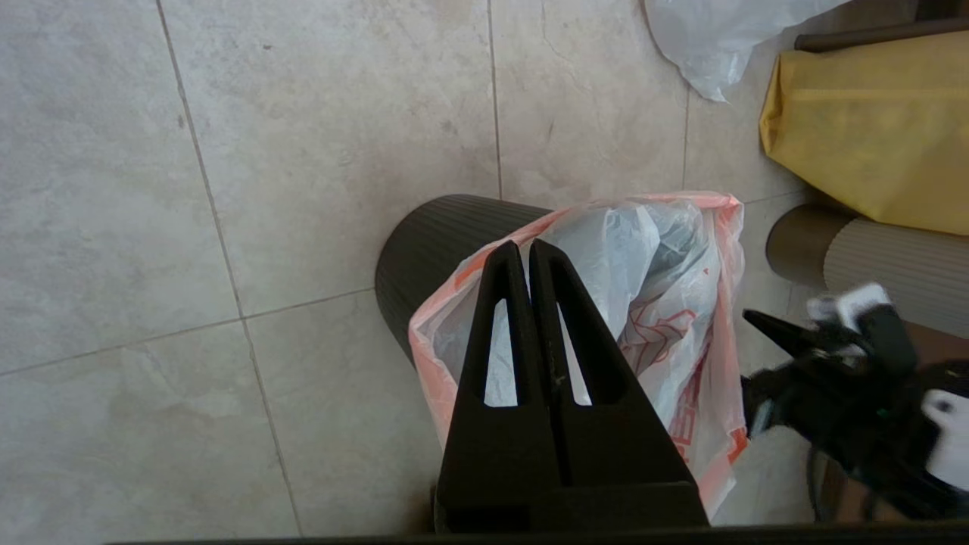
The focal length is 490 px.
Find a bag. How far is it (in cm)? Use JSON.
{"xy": [866, 107], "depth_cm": 63.3}
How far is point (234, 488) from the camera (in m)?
0.549
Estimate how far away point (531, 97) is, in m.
0.568
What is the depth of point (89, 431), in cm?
47.0
